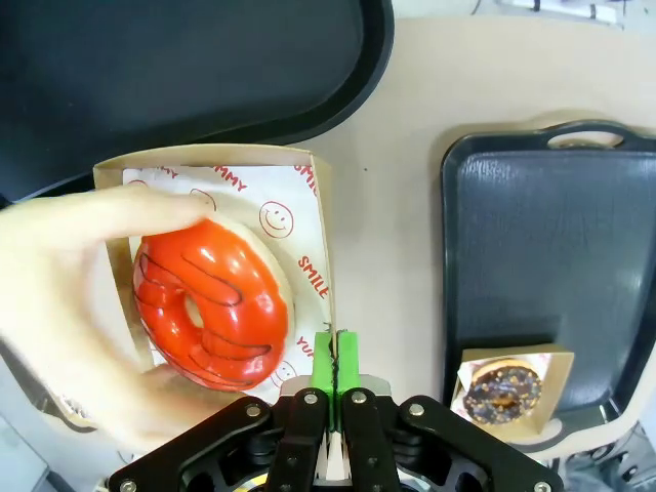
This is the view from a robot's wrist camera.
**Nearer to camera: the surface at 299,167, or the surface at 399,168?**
the surface at 299,167

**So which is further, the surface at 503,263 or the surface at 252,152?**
The surface at 503,263 is more distant.

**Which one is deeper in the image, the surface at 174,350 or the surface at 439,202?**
Probably the surface at 439,202.

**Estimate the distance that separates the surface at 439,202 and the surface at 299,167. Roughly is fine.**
Somewhere around 8 in.

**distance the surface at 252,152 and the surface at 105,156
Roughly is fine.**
Looks like 11 in.

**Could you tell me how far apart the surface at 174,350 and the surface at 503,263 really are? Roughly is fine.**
About 12 in, straight-line.

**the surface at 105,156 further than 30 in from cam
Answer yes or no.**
No.

